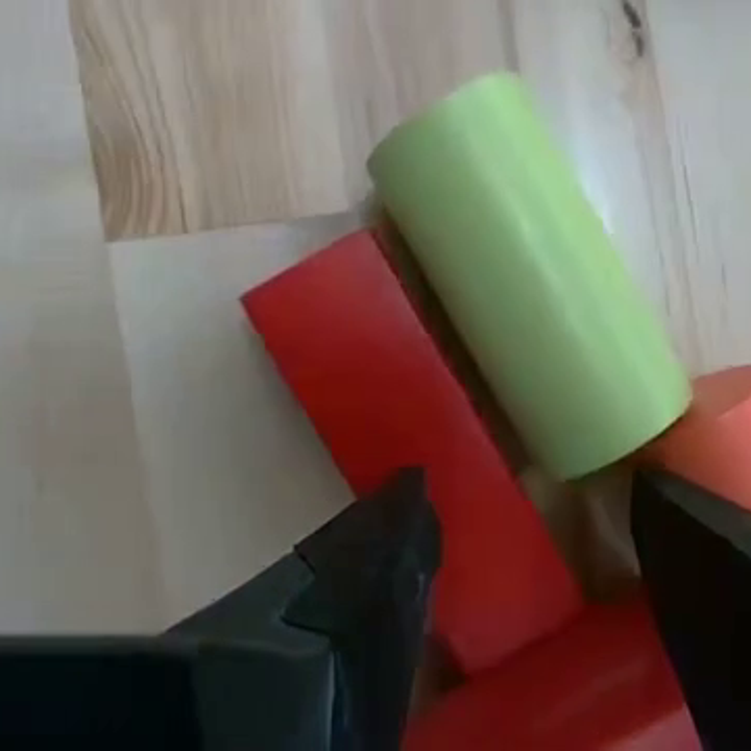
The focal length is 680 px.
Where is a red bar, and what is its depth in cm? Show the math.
Location: (366, 372)
Opposite edges: (302, 263), (528, 643)
Span in the image = √((528 - 302)² + (643 - 263)²) = 442 px
True span ≈ 7.3 cm
Distance from the camera = focal length × true span / span in the image = 680 × 7.3 / 442 = 11.2 cm
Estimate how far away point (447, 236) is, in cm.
10.1
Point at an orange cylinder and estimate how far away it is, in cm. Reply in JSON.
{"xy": [737, 447], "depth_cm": 10.4}
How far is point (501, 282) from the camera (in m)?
0.100
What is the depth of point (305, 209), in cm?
12.4
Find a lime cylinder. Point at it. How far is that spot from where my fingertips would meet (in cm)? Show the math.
Where the fingertips would meet: at (541, 494), depth ≈ 10.9 cm
Lime cylinder: at (491, 209), depth ≈ 10.0 cm
Ahead = object depth - fingertip depth = 10.0 - 10.9 = -0.9 cm
Right of the fingertips ≈ -0.8 cm
Down from the fingertips ≈ -4.4 cm
Straight-line distance = √(ahead² + right² + down²) = √((-0.9)² + (-0.8)² + (-4.4)²) = 4.6 cm
